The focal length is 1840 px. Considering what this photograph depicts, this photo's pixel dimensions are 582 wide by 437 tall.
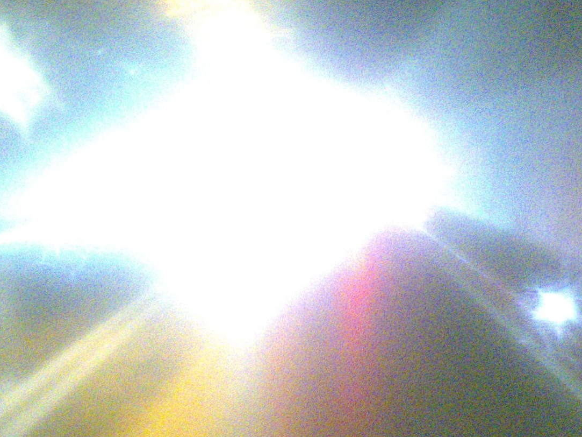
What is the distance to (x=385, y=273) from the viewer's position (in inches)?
1314

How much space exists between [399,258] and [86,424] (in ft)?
72.5

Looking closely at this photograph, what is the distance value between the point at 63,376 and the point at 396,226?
20447 millimetres

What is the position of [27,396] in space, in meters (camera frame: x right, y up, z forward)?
(-1.72, -1.15, 12.10)

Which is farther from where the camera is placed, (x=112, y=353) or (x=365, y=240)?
(x=365, y=240)

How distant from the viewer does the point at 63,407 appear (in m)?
11.7

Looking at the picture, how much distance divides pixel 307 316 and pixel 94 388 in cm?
2086

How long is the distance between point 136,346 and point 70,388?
2.51 m

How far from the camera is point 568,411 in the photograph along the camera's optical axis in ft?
36.8

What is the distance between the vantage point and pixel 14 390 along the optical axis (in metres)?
11.0

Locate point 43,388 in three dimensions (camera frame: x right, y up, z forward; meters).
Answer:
(-1.66, -1.13, 12.48)

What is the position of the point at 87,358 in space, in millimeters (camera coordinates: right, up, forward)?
(-1592, -1086, 14465)

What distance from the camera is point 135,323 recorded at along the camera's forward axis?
18.0 metres

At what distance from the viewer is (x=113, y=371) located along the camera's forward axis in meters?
13.7

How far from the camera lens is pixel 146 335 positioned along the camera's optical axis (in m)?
16.5

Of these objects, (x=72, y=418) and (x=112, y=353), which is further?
(x=112, y=353)

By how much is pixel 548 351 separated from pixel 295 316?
61.2ft

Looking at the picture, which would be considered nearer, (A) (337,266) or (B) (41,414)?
(B) (41,414)

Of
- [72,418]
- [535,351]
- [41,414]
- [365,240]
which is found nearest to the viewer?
[41,414]

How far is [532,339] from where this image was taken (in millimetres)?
16247

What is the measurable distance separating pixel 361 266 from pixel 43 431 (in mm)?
22701

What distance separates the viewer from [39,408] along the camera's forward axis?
38.2ft

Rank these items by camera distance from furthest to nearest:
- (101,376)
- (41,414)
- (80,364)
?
(80,364) → (101,376) → (41,414)
